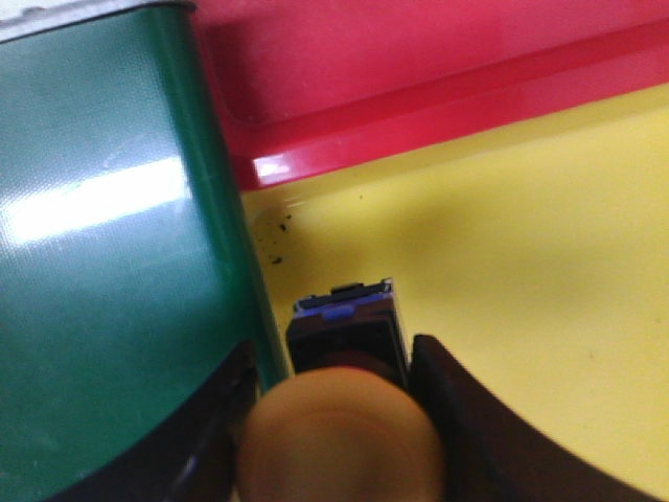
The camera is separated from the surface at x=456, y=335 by 23 cm.
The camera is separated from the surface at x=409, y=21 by 21 cm.
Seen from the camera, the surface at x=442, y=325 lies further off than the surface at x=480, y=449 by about 16 cm.
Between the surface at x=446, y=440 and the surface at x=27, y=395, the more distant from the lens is the surface at x=27, y=395.
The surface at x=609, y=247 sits 23 cm from the camera.
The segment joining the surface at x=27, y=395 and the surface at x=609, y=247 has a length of 23 cm.
